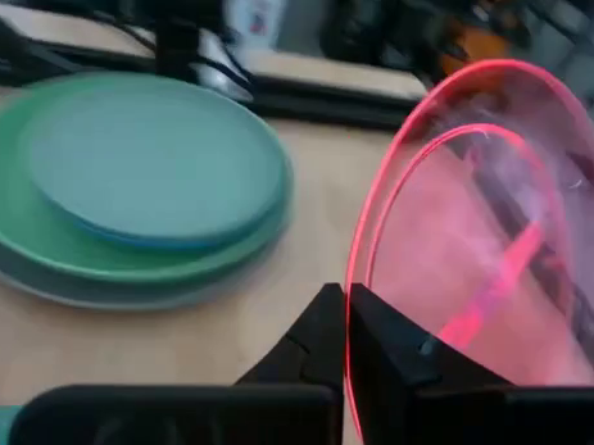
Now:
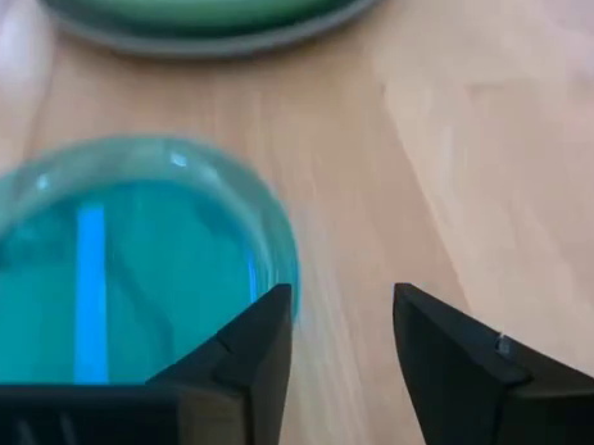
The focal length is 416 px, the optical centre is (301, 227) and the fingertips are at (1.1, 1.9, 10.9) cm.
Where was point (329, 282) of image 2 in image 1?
out of view
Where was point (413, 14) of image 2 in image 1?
[293, 273]
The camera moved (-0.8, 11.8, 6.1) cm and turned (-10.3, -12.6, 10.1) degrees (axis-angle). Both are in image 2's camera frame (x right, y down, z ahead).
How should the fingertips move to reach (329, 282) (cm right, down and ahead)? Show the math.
Match in image 1: out of view, so can't triangulate
Depth ≈ 16.4 cm
Right of the camera = (x - centre x) * depth / focal length = (329 - 301) * 16.4 / 416 = 1.1 cm
Down from the camera = (y - centre y) * depth / focal length = (282 - 227) * 16.4 / 416 = 2.2 cm
Offset = (right, down, depth) - fingertips = (1.1, 2.2, 16.4) - (1.1, 1.9, 10.9) = (0.0, 0.3, 5.5) cm
Between the fingers? no
